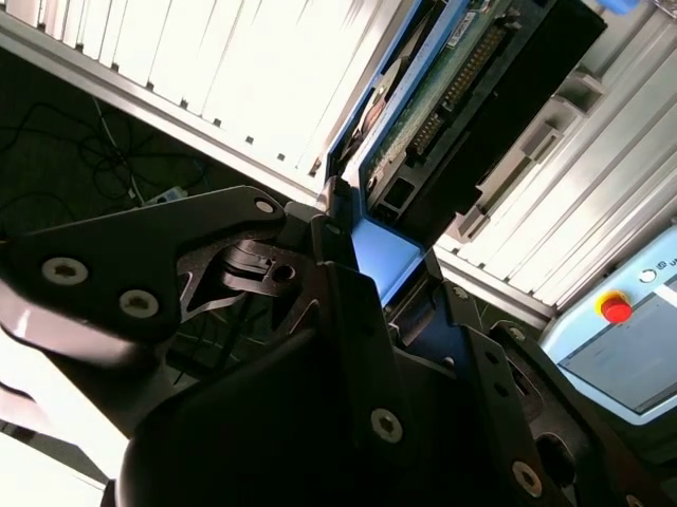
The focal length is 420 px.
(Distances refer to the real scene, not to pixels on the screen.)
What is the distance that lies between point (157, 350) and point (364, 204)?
88mm

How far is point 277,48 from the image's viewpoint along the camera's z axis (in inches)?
16.43

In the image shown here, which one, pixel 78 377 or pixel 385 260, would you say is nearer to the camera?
pixel 78 377

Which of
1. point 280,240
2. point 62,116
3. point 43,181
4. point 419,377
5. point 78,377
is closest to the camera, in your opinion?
point 78,377

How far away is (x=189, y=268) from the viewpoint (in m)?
0.091

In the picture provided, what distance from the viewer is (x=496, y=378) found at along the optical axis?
0.091 meters

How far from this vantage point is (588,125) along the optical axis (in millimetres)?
430

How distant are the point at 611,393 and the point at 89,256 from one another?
0.676 meters

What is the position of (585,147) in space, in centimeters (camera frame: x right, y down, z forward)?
(26.4, -11.1, 44.1)

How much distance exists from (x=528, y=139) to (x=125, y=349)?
45.4cm

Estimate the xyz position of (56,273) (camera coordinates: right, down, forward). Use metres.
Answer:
(-0.046, 0.004, 0.068)

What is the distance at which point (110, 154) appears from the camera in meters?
1.363

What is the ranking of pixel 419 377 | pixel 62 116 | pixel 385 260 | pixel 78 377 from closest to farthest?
pixel 78 377
pixel 419 377
pixel 385 260
pixel 62 116

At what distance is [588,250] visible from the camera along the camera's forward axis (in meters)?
0.500

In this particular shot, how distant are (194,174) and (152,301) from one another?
55.42 inches

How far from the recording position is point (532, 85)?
109mm

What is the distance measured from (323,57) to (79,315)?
1.349 ft

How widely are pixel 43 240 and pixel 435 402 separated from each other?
78mm

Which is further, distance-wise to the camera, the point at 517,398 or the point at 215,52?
the point at 215,52

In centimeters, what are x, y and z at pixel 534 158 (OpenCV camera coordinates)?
(20.2, -9.5, 42.6)

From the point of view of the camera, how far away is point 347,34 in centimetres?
40.7

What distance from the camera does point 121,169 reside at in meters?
1.385
